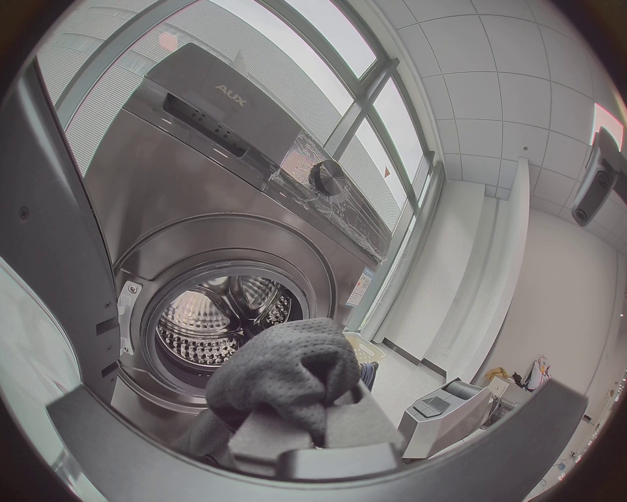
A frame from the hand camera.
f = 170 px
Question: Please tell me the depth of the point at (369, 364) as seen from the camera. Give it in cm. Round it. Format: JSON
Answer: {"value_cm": 64}

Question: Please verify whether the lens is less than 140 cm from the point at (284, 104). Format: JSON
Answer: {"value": true}

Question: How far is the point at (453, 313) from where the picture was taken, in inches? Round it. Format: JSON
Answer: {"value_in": 73}

